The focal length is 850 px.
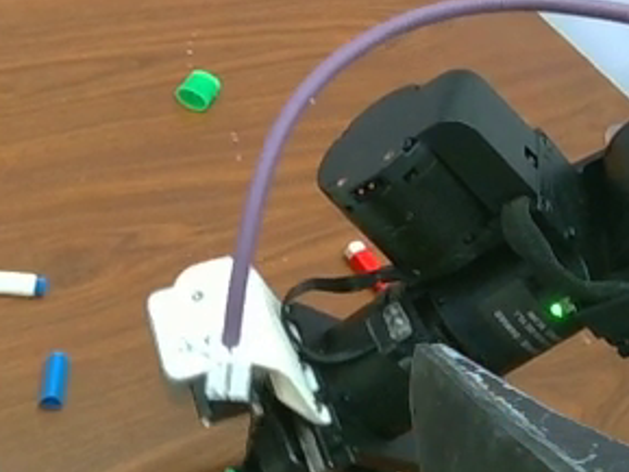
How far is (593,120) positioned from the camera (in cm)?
83.1

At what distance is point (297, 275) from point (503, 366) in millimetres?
249

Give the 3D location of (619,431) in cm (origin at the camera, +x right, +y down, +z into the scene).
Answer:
(19.7, 12.8, 58.2)

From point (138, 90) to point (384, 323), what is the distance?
14.53 inches

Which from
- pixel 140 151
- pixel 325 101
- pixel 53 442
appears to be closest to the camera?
pixel 53 442

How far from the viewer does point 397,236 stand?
320 millimetres

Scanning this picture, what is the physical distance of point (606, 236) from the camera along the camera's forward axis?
0.320m

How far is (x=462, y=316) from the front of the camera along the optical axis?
1.096 ft

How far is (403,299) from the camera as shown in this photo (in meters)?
0.350

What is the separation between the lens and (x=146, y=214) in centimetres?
56.8

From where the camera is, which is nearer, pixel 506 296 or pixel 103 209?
pixel 506 296

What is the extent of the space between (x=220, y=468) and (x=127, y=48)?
0.367 metres

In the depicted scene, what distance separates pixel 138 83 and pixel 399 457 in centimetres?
39.4

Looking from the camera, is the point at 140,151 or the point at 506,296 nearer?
the point at 506,296

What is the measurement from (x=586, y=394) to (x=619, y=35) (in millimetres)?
481

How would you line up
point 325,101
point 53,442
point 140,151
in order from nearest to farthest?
point 53,442 < point 140,151 < point 325,101

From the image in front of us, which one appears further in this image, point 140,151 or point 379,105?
point 140,151

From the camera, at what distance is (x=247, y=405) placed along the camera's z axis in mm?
321

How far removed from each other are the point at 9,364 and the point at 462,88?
299 millimetres

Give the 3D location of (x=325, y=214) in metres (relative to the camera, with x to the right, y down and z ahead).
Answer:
(0.007, -0.016, 0.625)

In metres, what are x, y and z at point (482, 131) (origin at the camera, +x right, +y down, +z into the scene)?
(0.057, -0.036, 0.299)

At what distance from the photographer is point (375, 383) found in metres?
0.359

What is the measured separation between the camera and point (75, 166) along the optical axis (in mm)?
576
